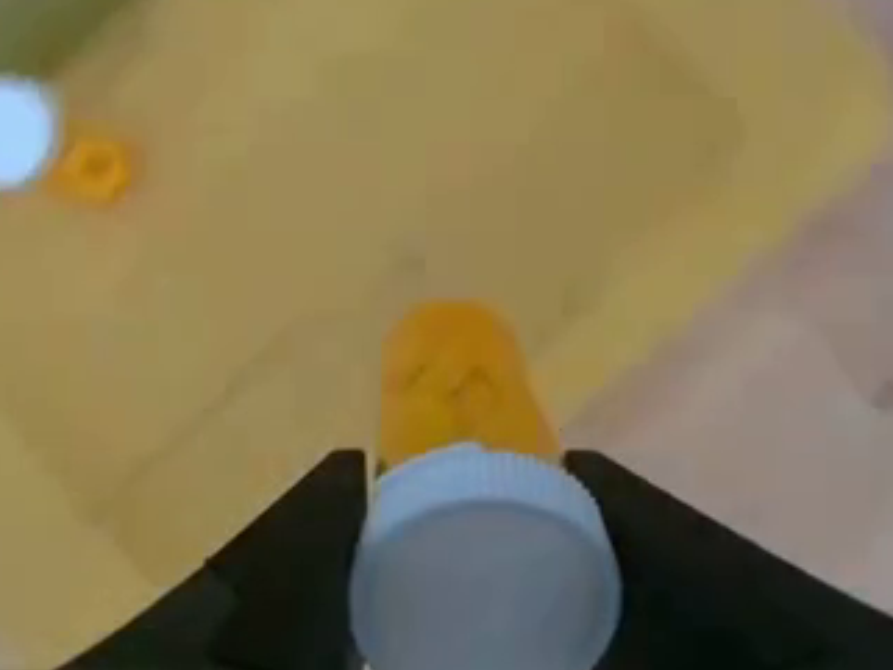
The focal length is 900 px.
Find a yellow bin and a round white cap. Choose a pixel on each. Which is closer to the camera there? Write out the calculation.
Yellow bin: pixel (477, 70), depth ≈ 27.1 cm
Round white cap: pixel (482, 579), depth ≈ 8.1 cm
Depths: 8.1 < 27.1
Closer: round white cap
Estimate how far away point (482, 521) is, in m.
0.079
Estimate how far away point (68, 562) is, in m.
0.288
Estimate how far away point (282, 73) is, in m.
0.276
